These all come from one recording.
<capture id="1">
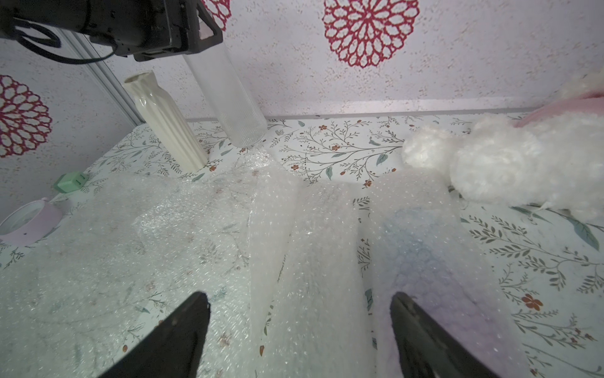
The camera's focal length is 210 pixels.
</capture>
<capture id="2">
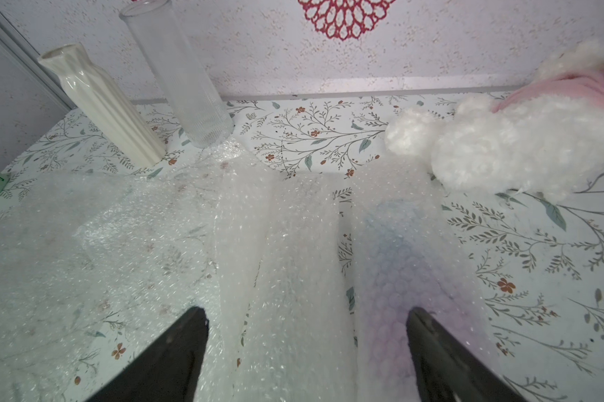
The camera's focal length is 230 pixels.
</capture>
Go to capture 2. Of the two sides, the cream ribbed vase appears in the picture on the left.
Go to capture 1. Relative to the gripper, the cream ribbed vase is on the left.
